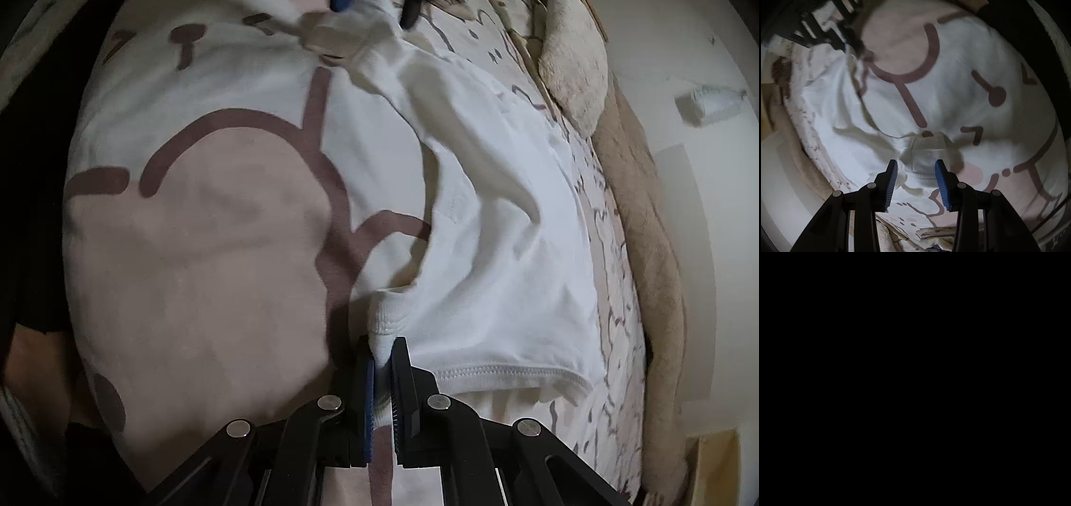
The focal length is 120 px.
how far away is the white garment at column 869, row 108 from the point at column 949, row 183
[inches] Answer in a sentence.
The straight-line distance between the point at column 949, row 183 and the white garment at column 869, row 108 is 6.3 in.

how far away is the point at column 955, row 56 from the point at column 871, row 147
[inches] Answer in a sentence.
The straight-line distance between the point at column 871, row 147 and the point at column 955, row 56 is 8.2 in.

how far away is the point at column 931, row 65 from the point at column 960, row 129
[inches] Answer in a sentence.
The straight-line distance between the point at column 960, row 129 and the point at column 931, row 65 is 3.2 in.

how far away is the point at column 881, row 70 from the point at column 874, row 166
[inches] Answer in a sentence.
The straight-line distance between the point at column 874, row 166 and the point at column 881, row 70 is 8.0 in.

